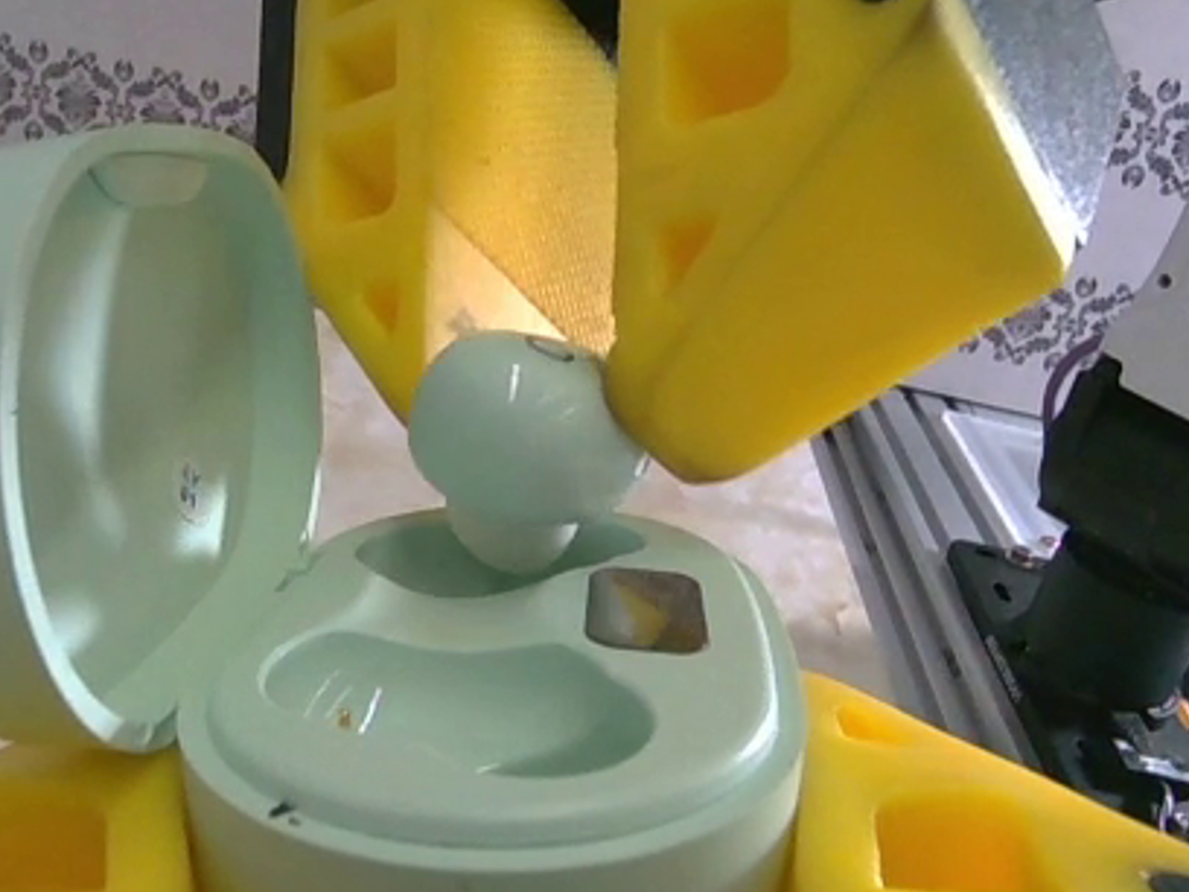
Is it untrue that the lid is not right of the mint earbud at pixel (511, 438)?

No.

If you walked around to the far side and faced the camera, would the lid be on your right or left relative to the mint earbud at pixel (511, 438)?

Right.

